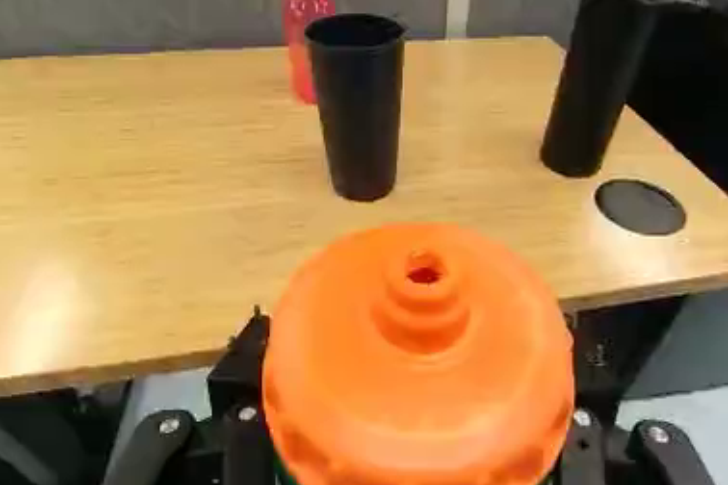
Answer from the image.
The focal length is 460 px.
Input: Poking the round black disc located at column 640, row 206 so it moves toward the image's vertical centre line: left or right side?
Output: right
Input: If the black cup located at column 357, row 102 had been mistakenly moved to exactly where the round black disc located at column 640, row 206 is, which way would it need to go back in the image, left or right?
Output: left
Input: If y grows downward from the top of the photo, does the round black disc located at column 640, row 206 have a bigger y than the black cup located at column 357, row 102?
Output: yes
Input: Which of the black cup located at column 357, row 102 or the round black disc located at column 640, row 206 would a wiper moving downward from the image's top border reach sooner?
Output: the black cup
